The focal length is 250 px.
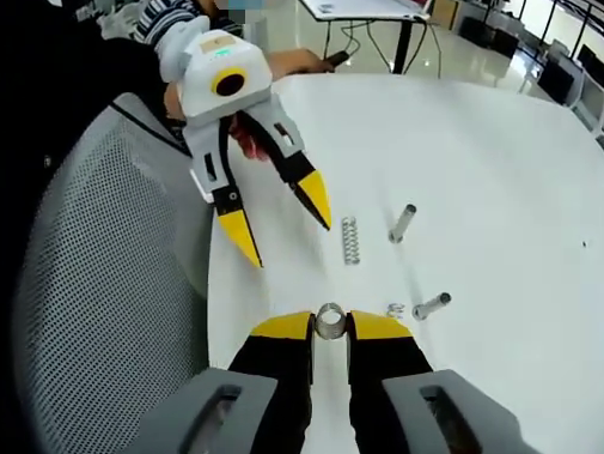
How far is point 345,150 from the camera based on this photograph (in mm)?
351

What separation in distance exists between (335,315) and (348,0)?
65.4cm

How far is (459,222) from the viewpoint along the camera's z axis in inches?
11.04

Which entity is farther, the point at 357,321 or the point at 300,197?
the point at 300,197

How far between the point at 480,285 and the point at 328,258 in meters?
0.18

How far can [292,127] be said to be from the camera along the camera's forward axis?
0.21 meters

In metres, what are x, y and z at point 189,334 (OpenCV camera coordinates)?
(-0.125, 0.120, 0.243)

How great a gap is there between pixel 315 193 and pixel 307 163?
26mm

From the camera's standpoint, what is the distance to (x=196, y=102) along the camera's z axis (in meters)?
0.16

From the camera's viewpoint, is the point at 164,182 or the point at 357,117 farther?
the point at 357,117

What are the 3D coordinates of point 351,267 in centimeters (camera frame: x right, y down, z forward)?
(5.1, 4.3, 26.1)

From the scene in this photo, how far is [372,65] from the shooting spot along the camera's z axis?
192.3 cm

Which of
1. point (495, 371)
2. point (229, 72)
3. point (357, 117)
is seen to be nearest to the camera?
point (229, 72)

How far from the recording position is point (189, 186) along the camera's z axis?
11.92 inches

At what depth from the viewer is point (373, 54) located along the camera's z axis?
2.05 metres

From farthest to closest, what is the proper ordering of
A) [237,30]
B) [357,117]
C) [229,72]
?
[237,30], [357,117], [229,72]

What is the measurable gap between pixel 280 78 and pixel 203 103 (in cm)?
38.4

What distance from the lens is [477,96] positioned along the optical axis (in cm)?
44.8

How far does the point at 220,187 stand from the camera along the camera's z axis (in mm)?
193

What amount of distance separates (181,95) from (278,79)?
1.259 feet

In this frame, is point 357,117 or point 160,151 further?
point 357,117

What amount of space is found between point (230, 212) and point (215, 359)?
14.7 centimetres

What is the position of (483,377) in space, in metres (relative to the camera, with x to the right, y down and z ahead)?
(0.185, 0.167, 0.181)
